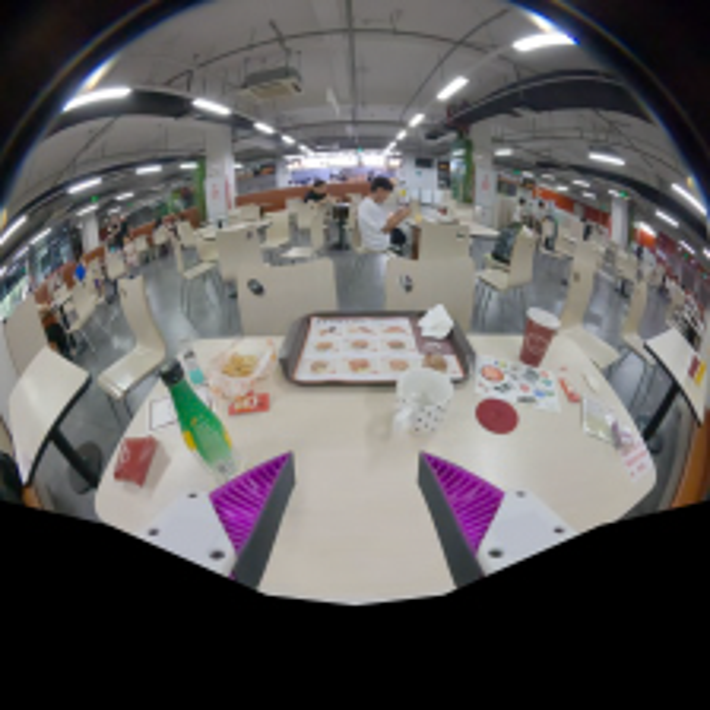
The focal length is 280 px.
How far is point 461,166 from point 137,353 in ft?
24.10

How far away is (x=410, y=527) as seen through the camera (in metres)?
0.32

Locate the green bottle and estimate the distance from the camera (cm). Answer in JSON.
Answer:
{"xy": [198, 416], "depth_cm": 30.0}

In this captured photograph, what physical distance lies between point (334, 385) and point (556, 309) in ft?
11.31

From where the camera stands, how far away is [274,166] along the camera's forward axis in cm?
617.4

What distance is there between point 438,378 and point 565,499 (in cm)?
32.3

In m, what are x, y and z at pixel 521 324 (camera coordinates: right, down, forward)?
(1.677, -0.293, 2.455)

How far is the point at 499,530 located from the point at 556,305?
382.4cm

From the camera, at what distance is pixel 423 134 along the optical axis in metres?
5.79

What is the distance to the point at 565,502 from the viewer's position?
0.967ft

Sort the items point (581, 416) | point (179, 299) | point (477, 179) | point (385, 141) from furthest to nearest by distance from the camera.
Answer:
1. point (385, 141)
2. point (477, 179)
3. point (179, 299)
4. point (581, 416)

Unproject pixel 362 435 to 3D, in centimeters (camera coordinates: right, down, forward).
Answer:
(1.0, 13.9, 45.6)

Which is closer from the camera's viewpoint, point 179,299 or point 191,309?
point 191,309

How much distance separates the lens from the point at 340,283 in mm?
3201

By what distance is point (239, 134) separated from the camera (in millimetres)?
5062

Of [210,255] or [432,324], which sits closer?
[432,324]

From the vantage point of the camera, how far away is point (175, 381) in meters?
0.27

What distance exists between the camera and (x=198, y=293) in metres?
3.24

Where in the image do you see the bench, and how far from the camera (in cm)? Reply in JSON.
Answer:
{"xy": [350, 445], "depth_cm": 44.0}
